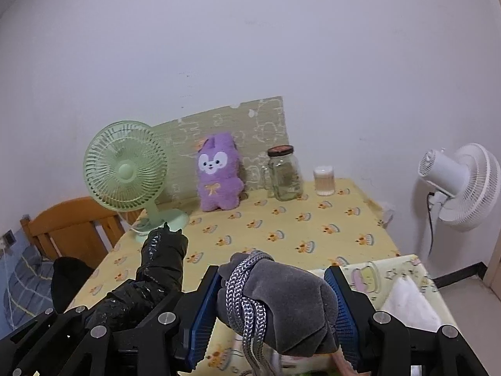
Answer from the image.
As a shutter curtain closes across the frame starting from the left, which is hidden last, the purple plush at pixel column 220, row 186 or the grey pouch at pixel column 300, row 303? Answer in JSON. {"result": "the grey pouch"}
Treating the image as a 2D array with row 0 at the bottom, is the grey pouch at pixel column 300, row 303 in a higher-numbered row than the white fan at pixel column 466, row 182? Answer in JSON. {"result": "no"}
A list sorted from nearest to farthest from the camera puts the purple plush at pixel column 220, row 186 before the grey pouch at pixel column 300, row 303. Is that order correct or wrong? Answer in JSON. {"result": "wrong"}
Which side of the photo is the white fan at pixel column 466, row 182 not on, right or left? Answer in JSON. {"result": "left"}
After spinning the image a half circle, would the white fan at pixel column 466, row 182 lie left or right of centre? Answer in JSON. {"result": "left"}
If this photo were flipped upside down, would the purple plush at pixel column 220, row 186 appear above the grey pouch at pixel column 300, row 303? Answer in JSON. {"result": "no"}
